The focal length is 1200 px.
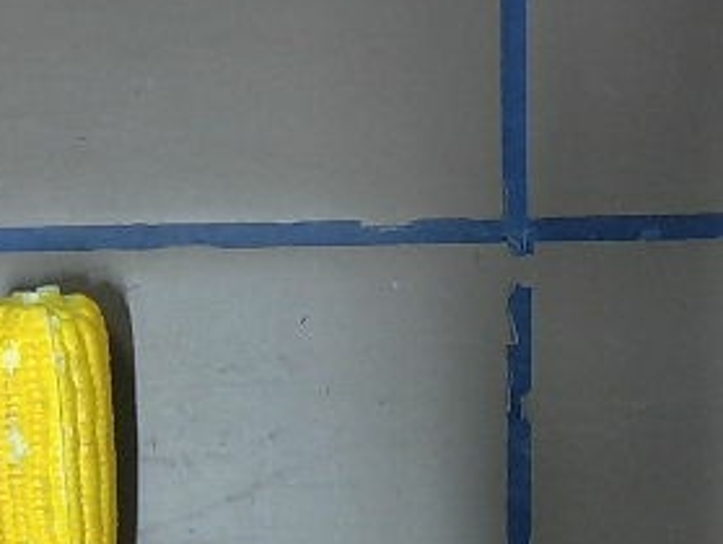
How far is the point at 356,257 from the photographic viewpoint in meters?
0.488

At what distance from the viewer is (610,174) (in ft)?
1.584

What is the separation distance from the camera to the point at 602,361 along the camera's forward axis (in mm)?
490

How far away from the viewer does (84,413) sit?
46.4 centimetres

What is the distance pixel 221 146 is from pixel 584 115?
0.473 ft

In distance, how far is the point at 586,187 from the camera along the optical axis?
0.484 m

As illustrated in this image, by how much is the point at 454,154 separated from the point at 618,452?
140 millimetres

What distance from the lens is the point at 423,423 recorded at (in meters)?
0.494

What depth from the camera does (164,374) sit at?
495 mm

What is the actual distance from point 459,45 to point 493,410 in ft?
0.483

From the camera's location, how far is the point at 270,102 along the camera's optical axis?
483mm

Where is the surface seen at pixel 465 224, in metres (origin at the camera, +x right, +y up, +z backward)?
(0.042, 0.019, -0.486)

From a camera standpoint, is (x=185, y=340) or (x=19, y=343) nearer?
(x=19, y=343)

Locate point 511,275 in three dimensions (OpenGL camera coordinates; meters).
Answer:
(0.061, -0.002, -0.488)

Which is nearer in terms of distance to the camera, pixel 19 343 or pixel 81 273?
pixel 19 343

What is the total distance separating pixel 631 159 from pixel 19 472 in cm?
26.9

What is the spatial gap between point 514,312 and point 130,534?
0.612 feet

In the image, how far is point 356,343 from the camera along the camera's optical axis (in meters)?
0.491

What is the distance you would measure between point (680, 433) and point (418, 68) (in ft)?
0.601

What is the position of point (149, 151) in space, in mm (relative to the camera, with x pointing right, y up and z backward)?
(-85, 48, -485)
